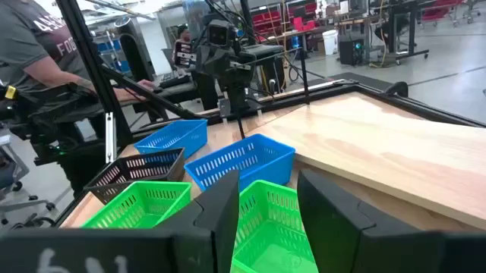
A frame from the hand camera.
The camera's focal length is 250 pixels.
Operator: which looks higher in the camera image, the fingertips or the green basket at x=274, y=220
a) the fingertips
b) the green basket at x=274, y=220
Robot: a
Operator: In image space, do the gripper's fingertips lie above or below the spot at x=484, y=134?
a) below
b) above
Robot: a
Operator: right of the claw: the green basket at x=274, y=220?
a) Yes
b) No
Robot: a
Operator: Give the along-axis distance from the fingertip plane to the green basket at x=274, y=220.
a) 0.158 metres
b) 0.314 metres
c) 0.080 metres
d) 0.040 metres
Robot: a
